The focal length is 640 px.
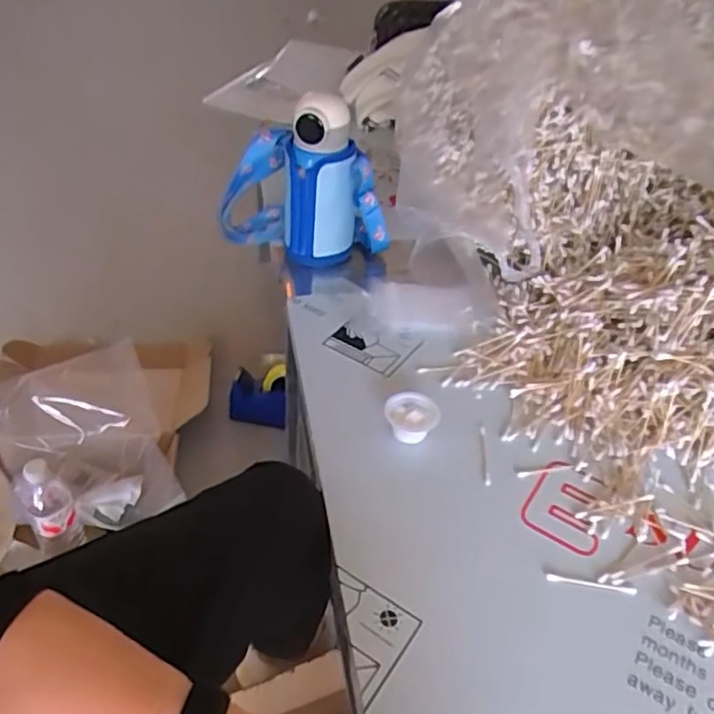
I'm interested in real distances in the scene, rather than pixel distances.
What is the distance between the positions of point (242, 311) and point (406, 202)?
2.405ft

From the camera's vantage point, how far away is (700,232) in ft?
2.331

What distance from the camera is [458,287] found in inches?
32.75

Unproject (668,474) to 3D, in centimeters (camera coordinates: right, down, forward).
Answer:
(30.0, 11.4, 63.1)

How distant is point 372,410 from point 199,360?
78.4 centimetres

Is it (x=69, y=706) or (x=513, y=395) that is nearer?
(x=69, y=706)

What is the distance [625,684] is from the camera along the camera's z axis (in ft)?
1.583

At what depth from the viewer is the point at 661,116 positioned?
2.553 ft

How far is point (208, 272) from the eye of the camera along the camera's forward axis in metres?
1.495

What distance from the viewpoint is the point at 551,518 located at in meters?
0.591

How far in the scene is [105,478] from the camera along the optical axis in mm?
1052

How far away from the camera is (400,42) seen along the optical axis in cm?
115.4

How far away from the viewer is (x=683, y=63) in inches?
29.49

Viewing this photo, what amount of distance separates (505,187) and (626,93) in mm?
162

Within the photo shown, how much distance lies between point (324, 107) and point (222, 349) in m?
0.771

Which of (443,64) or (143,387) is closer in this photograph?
(443,64)

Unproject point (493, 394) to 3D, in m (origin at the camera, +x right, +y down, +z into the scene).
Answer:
(0.148, 0.041, 0.702)

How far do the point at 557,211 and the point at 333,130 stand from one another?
29.1cm

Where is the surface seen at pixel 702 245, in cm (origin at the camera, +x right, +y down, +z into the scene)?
(35.8, -11.5, 68.6)

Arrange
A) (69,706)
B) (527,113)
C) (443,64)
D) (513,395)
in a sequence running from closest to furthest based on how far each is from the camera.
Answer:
1. (69,706)
2. (513,395)
3. (527,113)
4. (443,64)

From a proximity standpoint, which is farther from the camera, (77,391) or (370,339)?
(77,391)

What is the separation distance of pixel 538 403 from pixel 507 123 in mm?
340

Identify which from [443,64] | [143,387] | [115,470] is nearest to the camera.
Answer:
[443,64]
